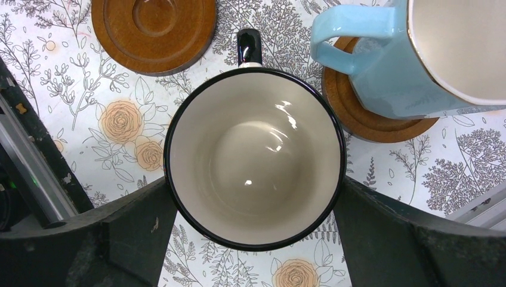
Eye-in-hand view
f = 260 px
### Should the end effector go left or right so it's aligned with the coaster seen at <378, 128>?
Right for the coaster seen at <378, 128>.

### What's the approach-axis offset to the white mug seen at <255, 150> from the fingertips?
1.1 cm ahead.

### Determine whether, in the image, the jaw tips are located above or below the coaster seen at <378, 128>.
The jaw tips appear below the coaster seen at <378, 128> in the image.

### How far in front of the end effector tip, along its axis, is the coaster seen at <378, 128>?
Approx. 7.1 cm.

